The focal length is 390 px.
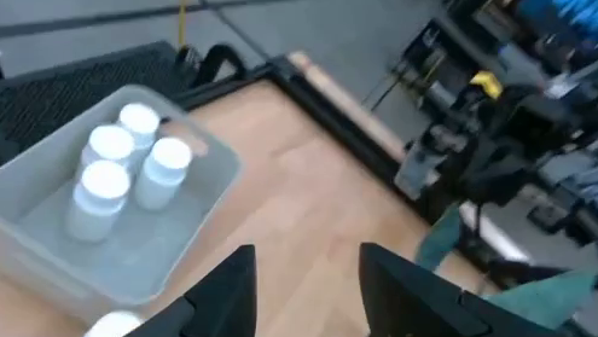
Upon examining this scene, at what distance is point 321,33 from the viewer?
11.089 ft

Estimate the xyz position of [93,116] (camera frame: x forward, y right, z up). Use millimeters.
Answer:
(330, -180, 45)

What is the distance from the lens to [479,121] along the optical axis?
48.2cm

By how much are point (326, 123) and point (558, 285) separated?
457mm

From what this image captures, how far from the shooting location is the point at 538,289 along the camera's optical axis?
27.2 centimetres

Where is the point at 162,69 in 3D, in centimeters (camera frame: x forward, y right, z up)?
(99.7, -35.4, 25.5)

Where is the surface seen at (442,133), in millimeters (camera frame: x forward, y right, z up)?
(505, 178, 43)

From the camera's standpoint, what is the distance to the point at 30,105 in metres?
0.706

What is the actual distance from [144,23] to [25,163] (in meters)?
2.053

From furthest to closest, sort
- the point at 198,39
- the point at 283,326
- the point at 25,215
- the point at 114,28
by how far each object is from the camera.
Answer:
the point at 198,39 > the point at 114,28 > the point at 283,326 > the point at 25,215

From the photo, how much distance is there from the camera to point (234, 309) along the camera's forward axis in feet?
0.231

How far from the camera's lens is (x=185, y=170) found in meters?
0.363

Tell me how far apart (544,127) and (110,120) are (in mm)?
447

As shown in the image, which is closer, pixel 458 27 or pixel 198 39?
pixel 458 27

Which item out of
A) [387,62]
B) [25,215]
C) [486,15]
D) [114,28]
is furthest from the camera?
[387,62]

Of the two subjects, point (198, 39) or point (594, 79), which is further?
point (198, 39)

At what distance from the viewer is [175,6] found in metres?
2.353

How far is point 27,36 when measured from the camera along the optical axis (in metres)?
1.552

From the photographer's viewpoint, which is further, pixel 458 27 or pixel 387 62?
pixel 387 62

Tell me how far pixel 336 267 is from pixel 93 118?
0.320 meters

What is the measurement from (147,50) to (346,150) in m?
0.648

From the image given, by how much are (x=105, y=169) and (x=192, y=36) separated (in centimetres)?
218.5

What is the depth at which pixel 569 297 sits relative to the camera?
0.264 metres
